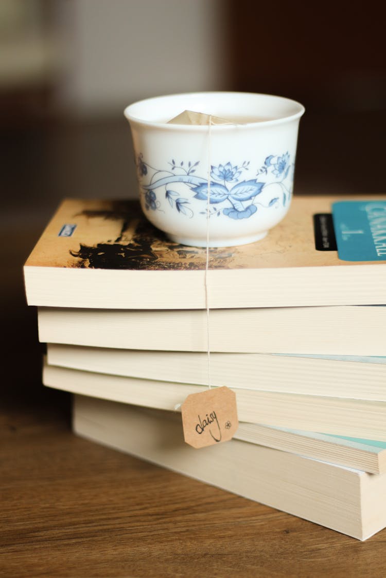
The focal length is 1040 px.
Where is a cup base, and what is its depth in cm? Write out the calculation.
Location: (218, 241)
Edges: (171, 240), (265, 235)
Size in the image = √((265 − 171)² + (240 − 235)²) = 94 px
Physical size ≈ 4.6 cm
Depth = focal length × physical size ÷ size in the image = 1040 × 4.6 ÷ 94 = 50.9 cm
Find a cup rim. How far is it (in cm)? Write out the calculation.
Location: (213, 127)
Edges: (123, 113), (303, 110)
Size in the image = √((303 − 123)² + (113 − 110)²) = 180 px
Physical size ≈ 8.4 cm
Depth = focal length × physical size ÷ size in the image = 1040 × 8.4 ÷ 180 = 48.5 cm
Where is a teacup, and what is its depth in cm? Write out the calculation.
Location: (214, 165)
Edges: (136, 170), (294, 160)
Size in the image = √((294 − 136)² + (170 − 160)²) = 158 px
Physical size ≈ 7.4 cm
Depth = focal length × physical size ÷ size in the image = 1040 × 7.4 ÷ 158 = 48.7 cm
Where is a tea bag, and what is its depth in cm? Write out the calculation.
Location: (197, 118)
Edges: (168, 120), (231, 123)
Size in the image = √((231 − 168)² + (123 − 120)²) = 63 px
Physical size ≈ 3.0 cm
Depth = focal length × physical size ÷ size in the image = 1040 × 3.0 ÷ 63 = 49.5 cm
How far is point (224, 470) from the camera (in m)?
0.49
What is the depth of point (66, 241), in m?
0.51
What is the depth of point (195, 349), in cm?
47.8
